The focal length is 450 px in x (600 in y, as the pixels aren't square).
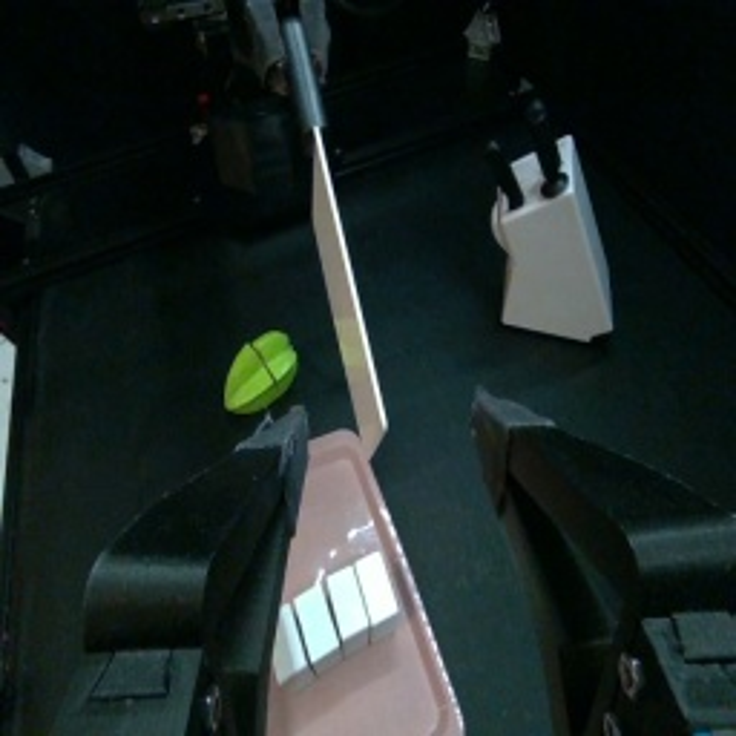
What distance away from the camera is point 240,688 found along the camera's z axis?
0.097 meters

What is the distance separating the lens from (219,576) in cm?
7.6

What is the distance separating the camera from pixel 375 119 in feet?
2.215

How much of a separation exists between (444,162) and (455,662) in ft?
1.668

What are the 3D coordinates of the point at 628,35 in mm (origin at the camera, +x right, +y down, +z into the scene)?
(302, -291, 525)

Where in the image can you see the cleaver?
(343, 268)

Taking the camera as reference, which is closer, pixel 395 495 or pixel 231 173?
pixel 395 495

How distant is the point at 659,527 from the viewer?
7.4 cm

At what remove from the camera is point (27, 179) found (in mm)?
579

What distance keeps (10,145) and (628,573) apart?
28.69 inches

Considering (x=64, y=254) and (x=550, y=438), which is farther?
(x=64, y=254)

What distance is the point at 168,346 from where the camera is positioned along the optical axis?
493 mm

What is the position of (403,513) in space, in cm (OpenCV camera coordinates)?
(2.8, 9.3, 38.3)

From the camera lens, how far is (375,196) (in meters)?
0.622

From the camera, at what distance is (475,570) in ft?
1.170

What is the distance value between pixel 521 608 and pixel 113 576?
13.18 inches

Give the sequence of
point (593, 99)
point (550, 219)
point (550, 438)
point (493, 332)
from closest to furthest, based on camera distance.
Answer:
point (550, 438) → point (550, 219) → point (493, 332) → point (593, 99)
